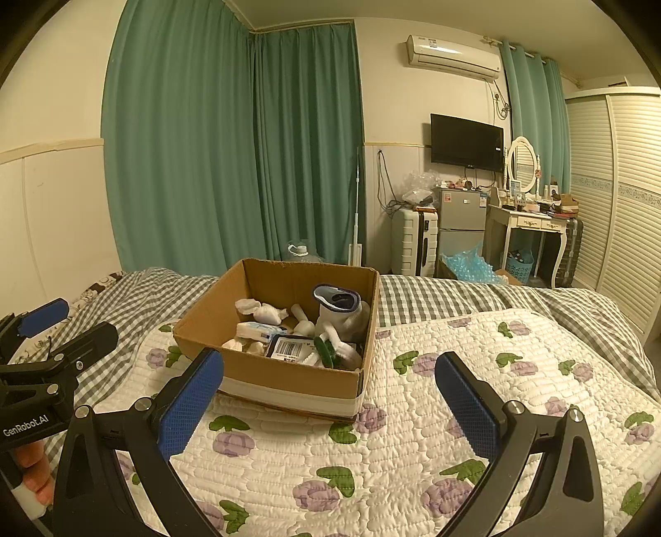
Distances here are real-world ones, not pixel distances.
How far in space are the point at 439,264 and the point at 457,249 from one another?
0.196 meters

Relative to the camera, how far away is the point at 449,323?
387 millimetres

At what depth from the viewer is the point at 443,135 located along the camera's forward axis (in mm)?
1711

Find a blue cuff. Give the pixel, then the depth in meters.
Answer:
(350, 301), 0.295 meters

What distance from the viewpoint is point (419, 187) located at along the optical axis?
1.799 metres

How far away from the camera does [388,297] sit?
0.478m

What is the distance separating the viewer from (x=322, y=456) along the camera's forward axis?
23.2 centimetres

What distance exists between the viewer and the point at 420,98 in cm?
166.3

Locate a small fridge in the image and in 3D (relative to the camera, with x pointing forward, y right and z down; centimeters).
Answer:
(461, 223), at (166.5, 96.2, -39.4)

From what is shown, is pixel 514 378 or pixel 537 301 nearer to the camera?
pixel 514 378

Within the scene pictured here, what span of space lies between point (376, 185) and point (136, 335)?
2010mm

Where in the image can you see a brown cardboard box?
[289, 374]

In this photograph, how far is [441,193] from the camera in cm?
161.9

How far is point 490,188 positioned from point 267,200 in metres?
1.978

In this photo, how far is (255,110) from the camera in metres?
1.778

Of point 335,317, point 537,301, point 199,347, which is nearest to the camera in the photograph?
point 199,347

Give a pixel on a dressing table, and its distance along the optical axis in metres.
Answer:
(533, 227), 1.551 metres

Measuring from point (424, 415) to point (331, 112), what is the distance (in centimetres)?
223.4

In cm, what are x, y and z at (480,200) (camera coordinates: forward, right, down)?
(160.1, 111.9, -56.9)

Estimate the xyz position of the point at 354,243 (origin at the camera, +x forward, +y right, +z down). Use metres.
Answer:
(2.098, 0.205, -0.277)

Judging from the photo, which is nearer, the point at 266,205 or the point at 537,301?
the point at 537,301

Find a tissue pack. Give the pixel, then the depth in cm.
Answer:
(260, 331), 32.1 cm

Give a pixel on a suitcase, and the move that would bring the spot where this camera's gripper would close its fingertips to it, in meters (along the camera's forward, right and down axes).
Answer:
[413, 248], offset (1.623, 0.599, -0.244)
